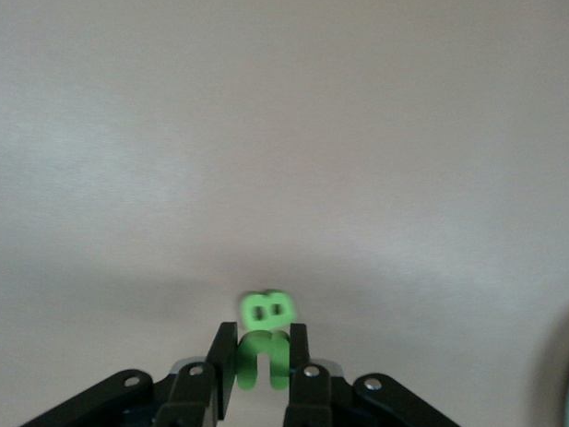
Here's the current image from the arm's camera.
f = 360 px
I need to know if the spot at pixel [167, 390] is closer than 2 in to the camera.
No

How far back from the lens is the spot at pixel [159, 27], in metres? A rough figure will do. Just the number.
0.23

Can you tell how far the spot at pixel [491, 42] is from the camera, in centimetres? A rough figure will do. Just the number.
27

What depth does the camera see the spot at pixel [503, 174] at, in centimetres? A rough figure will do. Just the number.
27

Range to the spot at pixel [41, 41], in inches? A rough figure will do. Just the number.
9

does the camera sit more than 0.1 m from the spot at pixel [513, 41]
Yes

